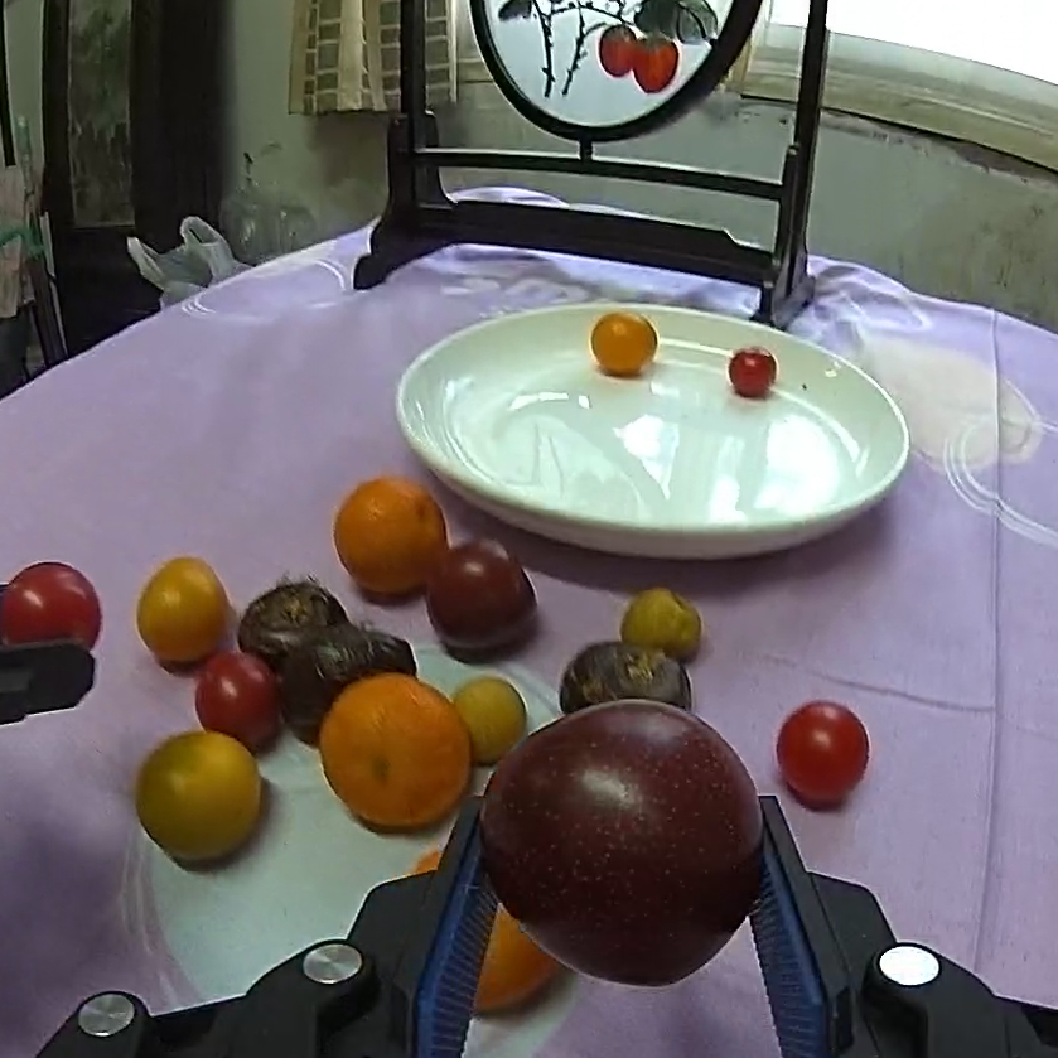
* **the dark plum grip opening:** 3.9 cm
